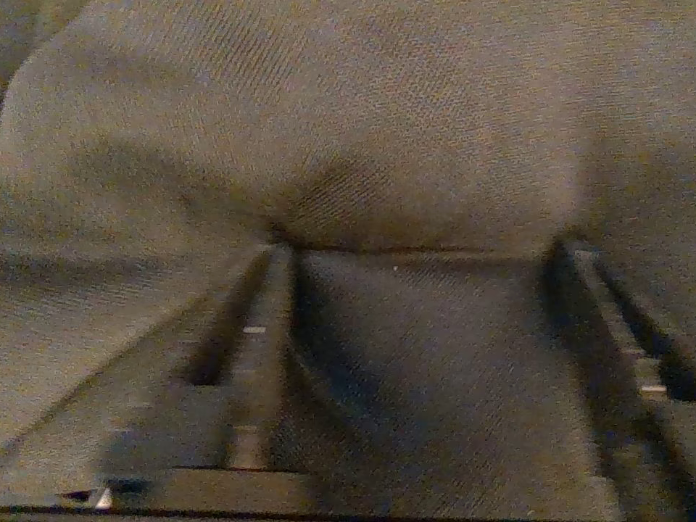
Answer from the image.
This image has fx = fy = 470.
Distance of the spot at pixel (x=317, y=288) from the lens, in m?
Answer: 0.100 m
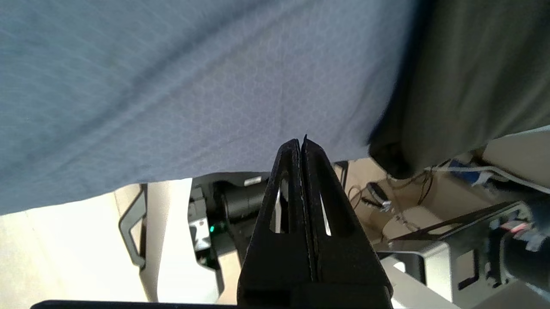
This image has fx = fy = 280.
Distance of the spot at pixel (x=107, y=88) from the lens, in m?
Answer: 0.141 m
